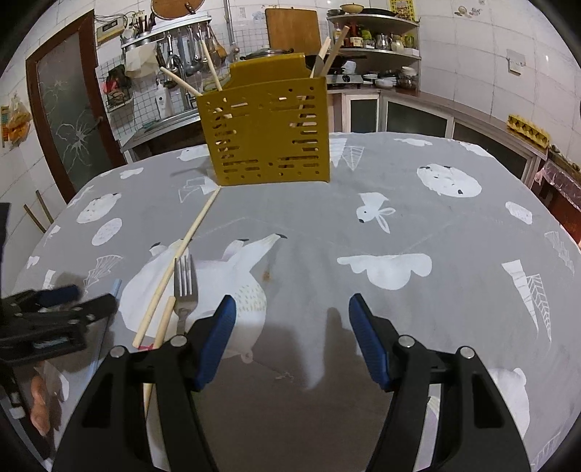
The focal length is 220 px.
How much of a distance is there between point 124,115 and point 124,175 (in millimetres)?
1169

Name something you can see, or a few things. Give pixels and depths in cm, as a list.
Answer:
- grey printed tabletop (418, 203): 22.1 cm
- steel fork (185, 287): 17.1 cm
- yellow slotted utensil holder (269, 131): 23.7 cm

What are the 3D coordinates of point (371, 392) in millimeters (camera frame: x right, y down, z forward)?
(47, 89, 101)

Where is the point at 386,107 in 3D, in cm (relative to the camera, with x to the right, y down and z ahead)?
(62.4, -85.8, 118.6)

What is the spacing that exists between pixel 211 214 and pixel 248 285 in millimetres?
116

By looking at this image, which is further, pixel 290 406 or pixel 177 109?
pixel 177 109

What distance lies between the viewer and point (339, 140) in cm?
36.0

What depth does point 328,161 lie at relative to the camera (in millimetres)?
258

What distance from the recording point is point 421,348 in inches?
2.65

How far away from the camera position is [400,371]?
63 mm

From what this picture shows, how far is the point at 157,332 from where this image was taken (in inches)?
5.51

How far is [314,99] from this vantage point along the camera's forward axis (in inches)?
8.17

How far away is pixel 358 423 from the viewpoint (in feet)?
0.289

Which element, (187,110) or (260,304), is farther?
(187,110)

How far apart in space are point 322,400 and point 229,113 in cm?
28.1

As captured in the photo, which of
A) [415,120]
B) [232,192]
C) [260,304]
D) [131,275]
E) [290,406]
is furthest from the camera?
[415,120]

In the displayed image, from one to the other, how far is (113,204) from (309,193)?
34.4cm

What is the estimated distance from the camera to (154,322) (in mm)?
146
